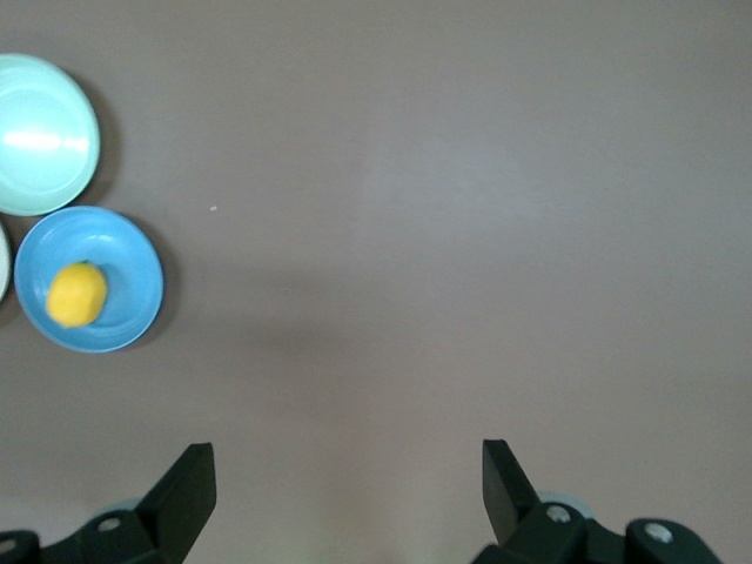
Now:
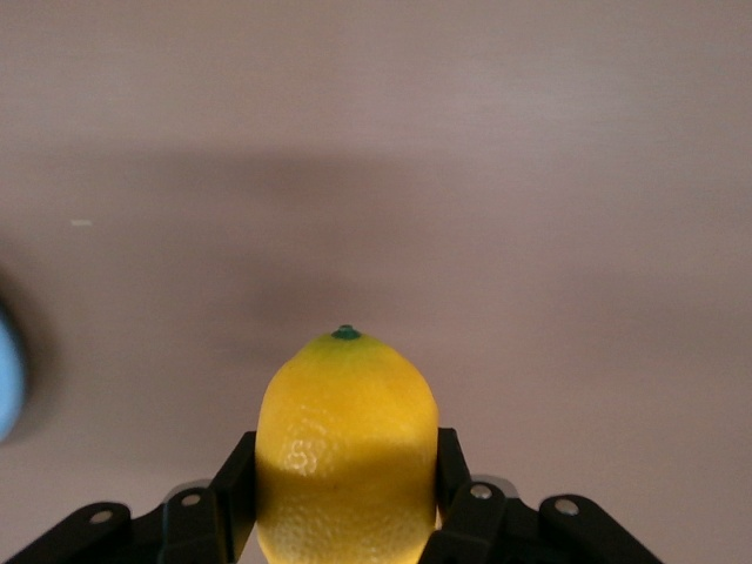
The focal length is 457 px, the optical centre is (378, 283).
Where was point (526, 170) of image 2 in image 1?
[458, 193]
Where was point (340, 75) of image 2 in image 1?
[365, 140]
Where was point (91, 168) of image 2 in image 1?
[225, 178]
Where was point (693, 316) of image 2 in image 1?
[549, 278]
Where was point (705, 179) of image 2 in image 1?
[548, 203]
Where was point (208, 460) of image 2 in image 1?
[263, 361]
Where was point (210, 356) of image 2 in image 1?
[275, 291]
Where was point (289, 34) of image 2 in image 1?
[341, 119]
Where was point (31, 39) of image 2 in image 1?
[208, 111]
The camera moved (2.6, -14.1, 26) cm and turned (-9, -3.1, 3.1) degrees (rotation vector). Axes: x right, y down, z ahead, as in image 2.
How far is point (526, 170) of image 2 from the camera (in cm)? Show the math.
Same point in image 1: (458, 193)
Lens distortion: small
With the camera's turn undone = (458, 193) rotated by (9, 3.1, -3.1) degrees = (481, 109)
Shift in y = 109 - 170 = -61 px
Pixels from centre = 109 - 283 = -174 px
Depth = (focal length * move down - pixels from centre * move ahead) / shift = (457 * (-14.1) - (-174) * 26) / (-61) = (-6443.7 - (-4524)) / (-61) = -1919.7 / (-61) = 31.5 cm
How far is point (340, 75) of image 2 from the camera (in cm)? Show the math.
Same point in image 1: (365, 140)
Lens distortion: small
With the camera's turn undone = (365, 140) rotated by (9, 3.1, -3.1) degrees = (379, 57)
Shift in x = 379 - 340 = 39 px
Pixels from centre = 379 - 378 = 1 px
Depth = (focal length * move right - pixels from centre * move ahead) / shift = (457 * 2.6 - 1 * 26) / 39 = (1188.2 - 26) / 39 = 1162.2 / 39 = 29.8 cm
